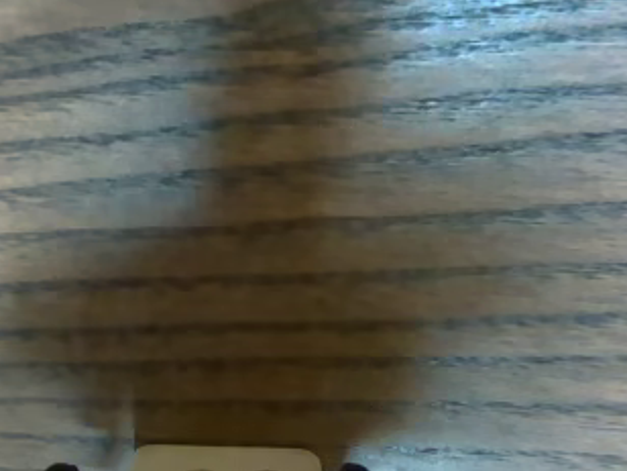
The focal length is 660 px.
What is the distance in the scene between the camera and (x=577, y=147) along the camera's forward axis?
93 mm

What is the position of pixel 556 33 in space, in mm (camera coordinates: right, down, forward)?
(29, -25, 89)

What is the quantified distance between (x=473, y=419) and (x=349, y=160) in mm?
43

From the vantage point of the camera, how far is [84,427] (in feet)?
0.333

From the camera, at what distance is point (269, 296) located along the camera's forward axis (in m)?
0.097

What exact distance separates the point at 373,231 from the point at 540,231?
2.2 cm

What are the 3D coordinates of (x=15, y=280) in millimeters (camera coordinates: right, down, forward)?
(-45, 7, 95)

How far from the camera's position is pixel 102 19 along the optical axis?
86 millimetres

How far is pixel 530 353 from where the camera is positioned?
10.0 centimetres

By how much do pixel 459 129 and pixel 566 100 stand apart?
0.044ft

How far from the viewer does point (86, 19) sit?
0.283 ft

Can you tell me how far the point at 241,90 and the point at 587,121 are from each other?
4.4 cm

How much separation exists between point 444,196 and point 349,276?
0.017 metres

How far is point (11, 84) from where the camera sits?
88 mm

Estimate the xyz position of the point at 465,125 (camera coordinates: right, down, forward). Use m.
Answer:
(0.019, -0.014, 0.092)

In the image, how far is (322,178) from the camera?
9.3 cm

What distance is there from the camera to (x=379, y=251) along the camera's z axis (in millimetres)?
96

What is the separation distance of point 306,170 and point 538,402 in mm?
48
